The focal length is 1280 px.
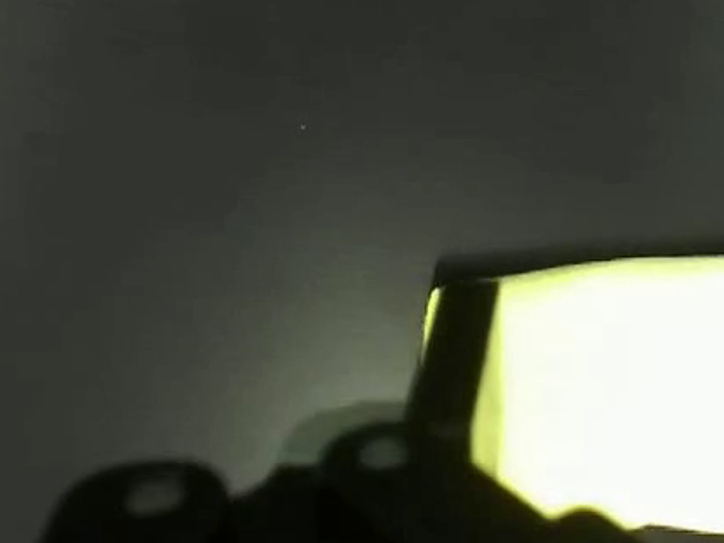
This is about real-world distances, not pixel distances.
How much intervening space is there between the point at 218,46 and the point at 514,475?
0.912 ft

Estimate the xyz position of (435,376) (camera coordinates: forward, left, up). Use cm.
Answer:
(13.6, -0.8, -1.1)

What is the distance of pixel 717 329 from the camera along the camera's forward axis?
2.161 feet

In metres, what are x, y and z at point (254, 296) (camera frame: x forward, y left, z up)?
(0.660, 0.051, -0.012)

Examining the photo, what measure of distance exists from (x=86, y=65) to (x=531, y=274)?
23.4 centimetres

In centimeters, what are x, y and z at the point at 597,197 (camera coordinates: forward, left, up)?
(63.0, -11.7, 3.6)

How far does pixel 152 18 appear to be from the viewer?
601 millimetres

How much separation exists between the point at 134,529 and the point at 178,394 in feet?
1.912

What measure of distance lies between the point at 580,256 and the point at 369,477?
1.774 ft

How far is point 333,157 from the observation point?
24.69 inches

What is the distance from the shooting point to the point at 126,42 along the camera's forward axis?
606 millimetres

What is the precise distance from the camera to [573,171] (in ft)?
2.049

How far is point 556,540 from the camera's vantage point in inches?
3.83

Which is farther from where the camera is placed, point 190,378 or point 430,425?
point 190,378

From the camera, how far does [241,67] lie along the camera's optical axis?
23.98 inches

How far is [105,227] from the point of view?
0.647 m

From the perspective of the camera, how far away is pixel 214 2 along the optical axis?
1.956 ft

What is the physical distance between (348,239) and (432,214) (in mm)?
43

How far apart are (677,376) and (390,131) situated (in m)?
0.204

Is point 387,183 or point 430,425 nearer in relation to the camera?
point 430,425
